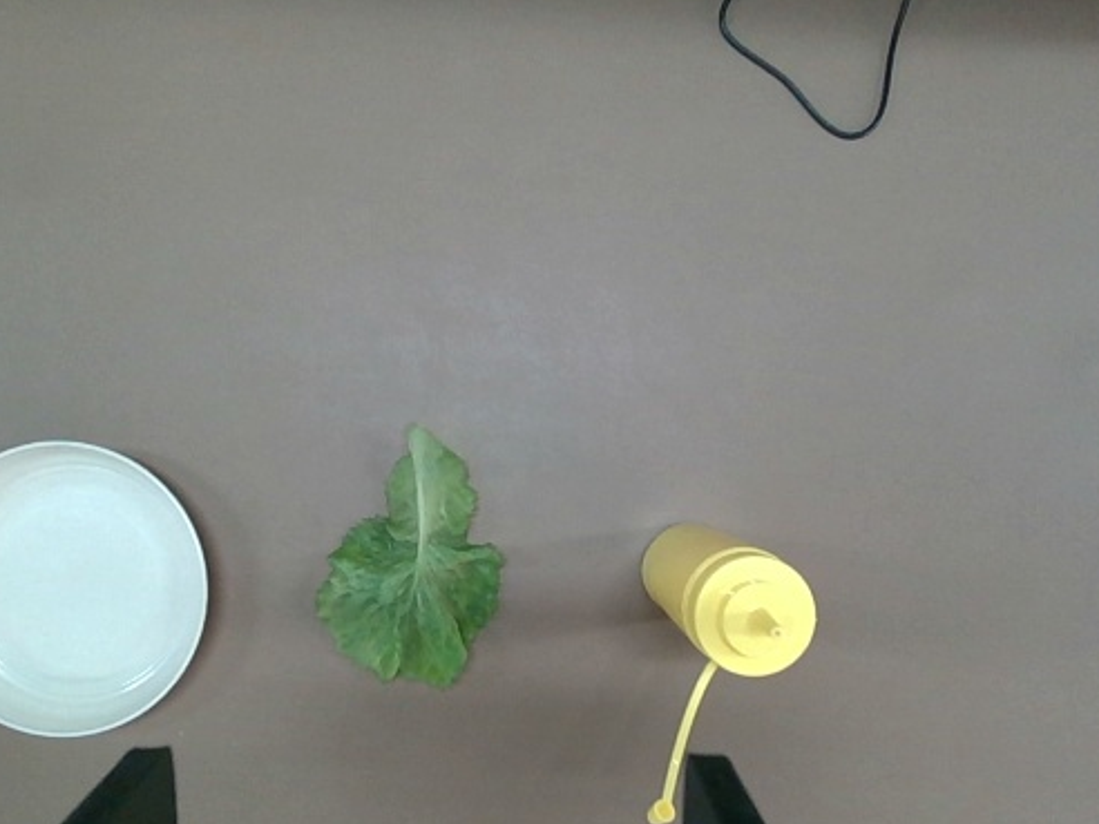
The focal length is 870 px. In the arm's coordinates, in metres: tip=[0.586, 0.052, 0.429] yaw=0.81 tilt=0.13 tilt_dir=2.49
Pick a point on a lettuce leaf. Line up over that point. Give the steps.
Lettuce leaf: pixel (407, 597)
Going straight down, the gripper lands at: (483, 560)
Gap right in the image ≈ -0.051 m
Gap up in the image ≈ -0.024 m
Image right, in the arm's axes = (cos(yaw), sin(yaw)) = (cos(0.81), sin(0.81)) = (0.689, 0.724)
Image up, in the arm's axes = (-sin(yaw), cos(yaw)) = (-0.724, 0.689)
Move = gap right · image right + gap up · image up = -0.051 · (0.689, 0.724) + (-0.024) · (-0.724, 0.689) = (-0.018, -0.053) m
Goal = tip + move = (0.586, 0.052) + (-0.018, -0.053) = (0.568, -0.001) m
Distance to move = √((-0.018)² + (-0.053)²) = 0.056 m
Already lined up (within 0.02 m)? 0.056 ≥ 0.02, so no
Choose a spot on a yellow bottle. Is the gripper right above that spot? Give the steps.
Yellow bottle: pixel (744, 608)
Going straight down, the gripper lands at: (483, 560)
Gap right in the image ≈ 0.131 m
Gap up in the image ≈ -0.010 m
Image right, in the arm's axes = (cos(yaw), sin(yaw)) = (cos(0.81), sin(0.81)) = (0.689, 0.724)
Image up, in the arm's axes = (-sin(yaw), cos(yaw)) = (-0.724, 0.689)
Move = gap right · image right + gap up · image up = 0.131 · (0.689, 0.724) + (-0.010) · (-0.724, 0.689) = (0.097, 0.088) m
Goal = tip + move = (0.586, 0.052) + (0.097, 0.088) = (0.683, 0.140) m
Distance to move = √(0.097² + 0.088²) = 0.131 m
Lined up (within 0.02 m)? 0.131 ≥ 0.02, so no
